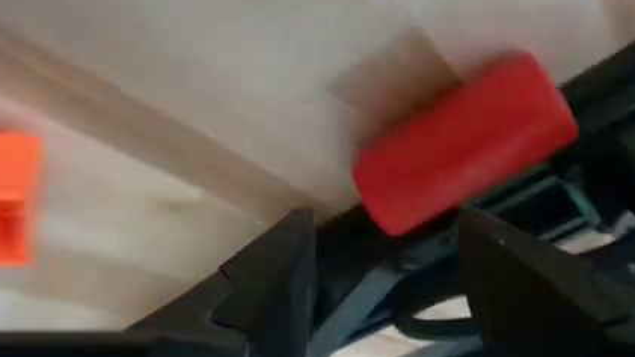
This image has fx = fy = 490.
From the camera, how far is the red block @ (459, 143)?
Approx. 13.6 centimetres
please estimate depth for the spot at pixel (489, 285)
Approx. 8.9 centimetres
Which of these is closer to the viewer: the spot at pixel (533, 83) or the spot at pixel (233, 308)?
The spot at pixel (233, 308)
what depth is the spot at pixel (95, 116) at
Approx. 13.2 centimetres
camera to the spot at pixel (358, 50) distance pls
Approx. 12.9 centimetres
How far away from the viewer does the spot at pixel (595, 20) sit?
Approx. 13.4 centimetres
